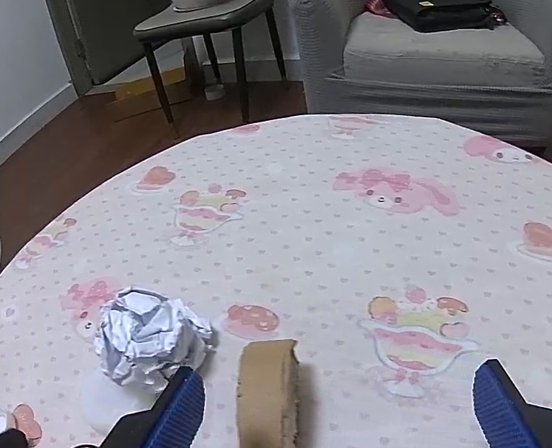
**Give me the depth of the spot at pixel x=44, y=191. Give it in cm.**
About 148.2 cm.

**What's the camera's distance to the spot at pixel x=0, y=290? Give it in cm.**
Roughly 27.7 cm.

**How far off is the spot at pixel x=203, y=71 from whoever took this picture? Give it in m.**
It's about 1.816 m away.

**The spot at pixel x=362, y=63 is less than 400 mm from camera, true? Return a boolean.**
false

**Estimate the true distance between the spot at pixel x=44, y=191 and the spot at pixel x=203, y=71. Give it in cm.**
They're about 83.9 cm apart.

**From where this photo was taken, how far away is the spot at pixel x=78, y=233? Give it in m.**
That's 0.308 m.

